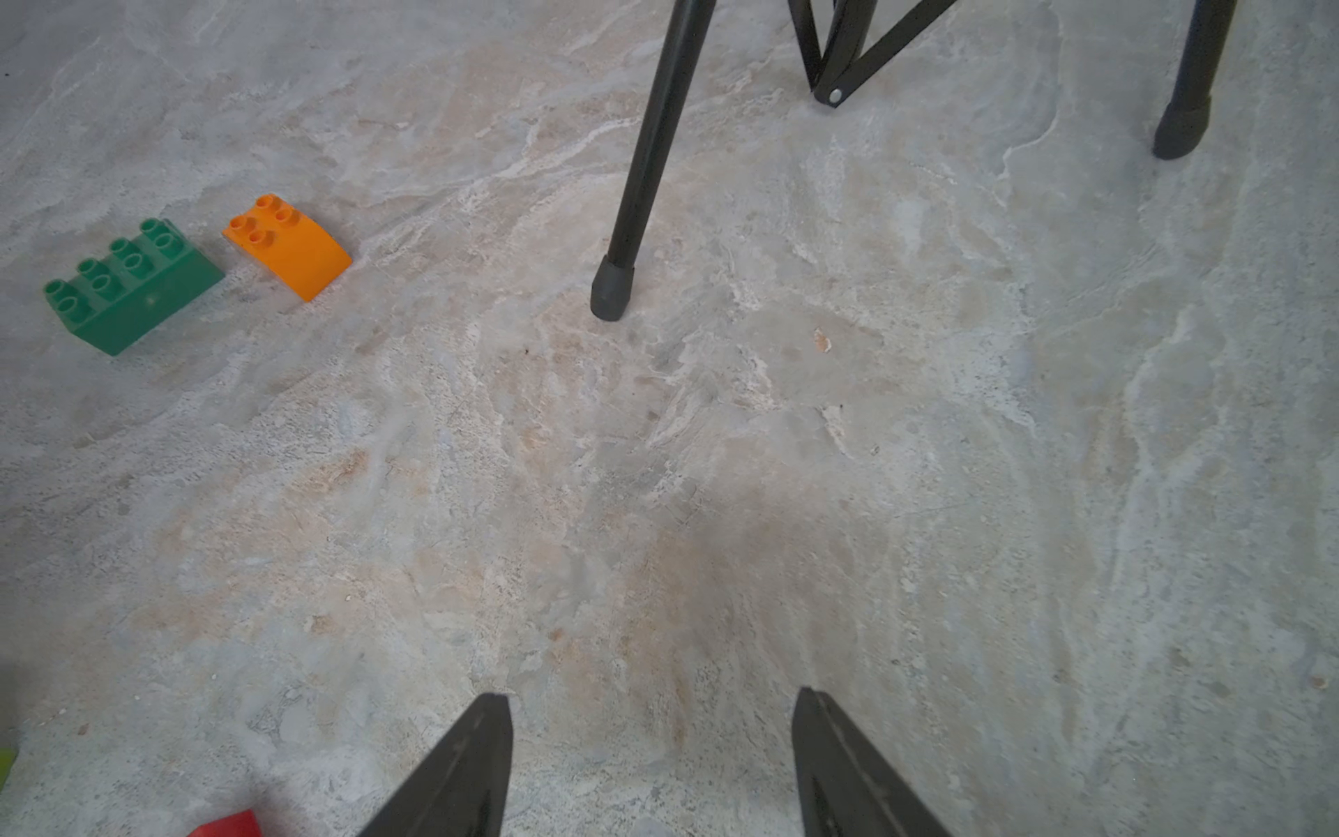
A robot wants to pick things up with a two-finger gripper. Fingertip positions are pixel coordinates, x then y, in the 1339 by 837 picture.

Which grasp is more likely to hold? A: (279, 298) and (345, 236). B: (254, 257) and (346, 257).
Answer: A

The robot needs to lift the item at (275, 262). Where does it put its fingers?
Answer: [[253, 288], [331, 219]]

